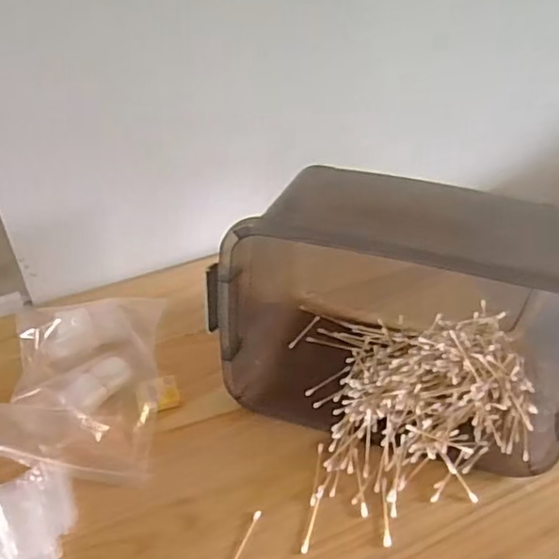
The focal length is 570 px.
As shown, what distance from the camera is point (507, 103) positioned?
0.949 m

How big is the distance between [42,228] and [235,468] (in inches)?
15.87

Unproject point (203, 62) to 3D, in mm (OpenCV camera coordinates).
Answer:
(-102, -294, 799)

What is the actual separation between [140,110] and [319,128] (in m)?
0.264

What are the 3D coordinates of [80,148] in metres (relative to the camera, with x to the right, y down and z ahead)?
(-0.254, -0.167, 0.749)

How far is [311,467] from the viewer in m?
0.604

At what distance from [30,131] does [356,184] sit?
38.9cm

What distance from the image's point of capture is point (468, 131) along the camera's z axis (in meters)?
0.941

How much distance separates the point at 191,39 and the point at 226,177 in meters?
0.193

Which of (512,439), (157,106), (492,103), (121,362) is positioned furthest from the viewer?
(492,103)

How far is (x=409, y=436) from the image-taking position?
0.613 metres

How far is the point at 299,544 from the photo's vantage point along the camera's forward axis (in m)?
0.549

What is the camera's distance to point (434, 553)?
21.32 inches

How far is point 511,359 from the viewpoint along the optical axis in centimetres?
65.2

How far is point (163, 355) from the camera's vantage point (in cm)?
72.0

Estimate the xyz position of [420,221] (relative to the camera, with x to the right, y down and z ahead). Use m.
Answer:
(0.145, -0.059, 0.591)

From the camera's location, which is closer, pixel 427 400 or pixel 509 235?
pixel 509 235

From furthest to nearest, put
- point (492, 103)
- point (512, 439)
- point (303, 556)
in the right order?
1. point (492, 103)
2. point (512, 439)
3. point (303, 556)

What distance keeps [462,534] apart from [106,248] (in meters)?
0.592

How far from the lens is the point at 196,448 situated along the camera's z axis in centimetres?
62.4

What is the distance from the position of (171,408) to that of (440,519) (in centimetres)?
32.0

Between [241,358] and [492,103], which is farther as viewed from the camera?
[492,103]
